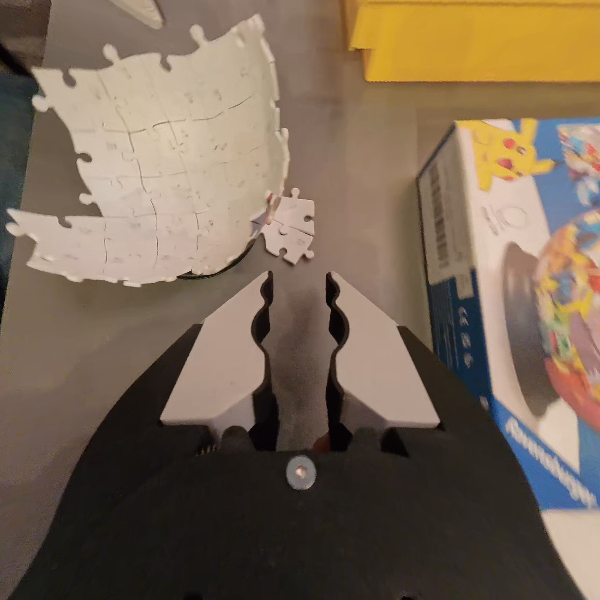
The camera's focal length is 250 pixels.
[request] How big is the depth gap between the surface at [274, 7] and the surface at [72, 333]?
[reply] 43 mm
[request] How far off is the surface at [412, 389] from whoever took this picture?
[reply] 71 mm
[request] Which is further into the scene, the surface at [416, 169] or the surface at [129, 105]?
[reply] the surface at [416, 169]
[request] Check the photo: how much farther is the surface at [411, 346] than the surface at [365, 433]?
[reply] 26 mm
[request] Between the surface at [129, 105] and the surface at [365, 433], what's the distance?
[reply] 200 mm
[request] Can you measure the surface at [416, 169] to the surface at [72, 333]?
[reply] 260 mm
